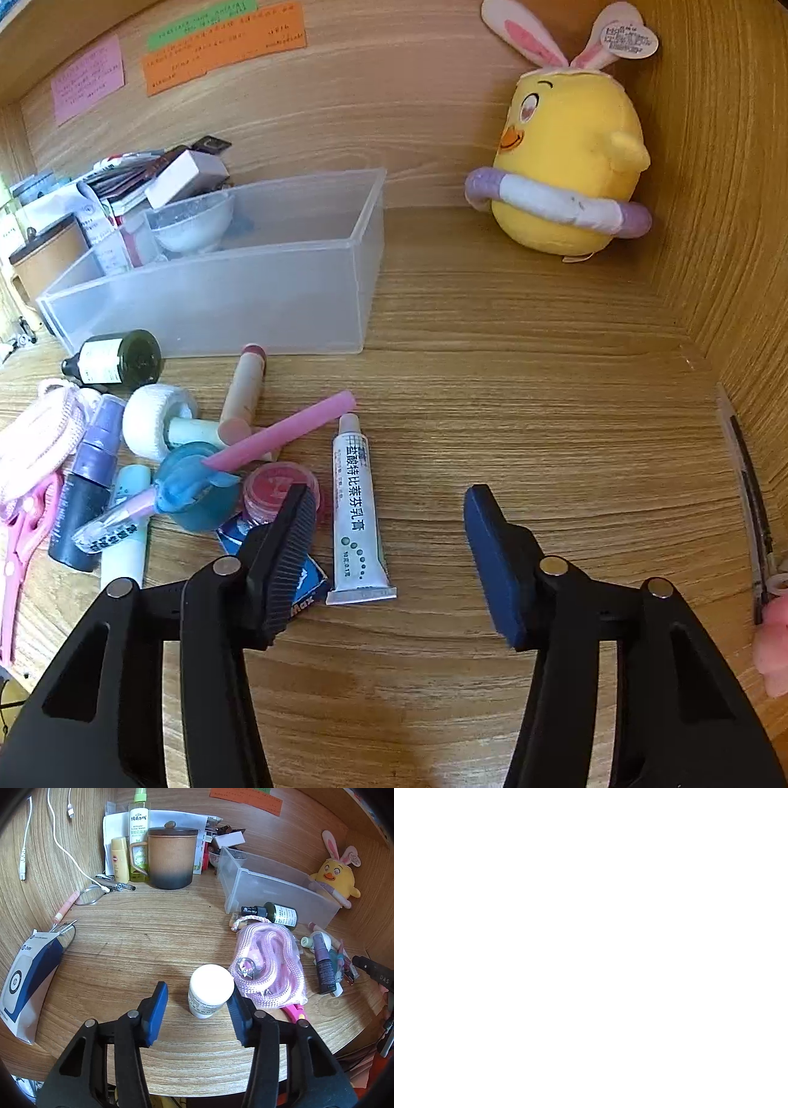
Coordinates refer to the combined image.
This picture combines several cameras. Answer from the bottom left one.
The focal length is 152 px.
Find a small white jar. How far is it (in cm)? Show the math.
Position in the image: (210, 991)
Endpoints: (191, 975), (223, 1004)
Span in the image = √((223 - 191)² + (1004 - 975)²) = 43 px
Real span ≈ 2.8 cm
Distance = focal length × real span / span in the image = 152 × 2.8 / 43 = 9.9 cm
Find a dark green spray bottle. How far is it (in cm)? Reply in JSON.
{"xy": [273, 912], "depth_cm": 19.3}
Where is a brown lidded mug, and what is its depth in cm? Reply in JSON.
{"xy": [172, 857], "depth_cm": 21.3}
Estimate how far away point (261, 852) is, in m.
0.366
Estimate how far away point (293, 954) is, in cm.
14.4
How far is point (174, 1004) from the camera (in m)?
0.130
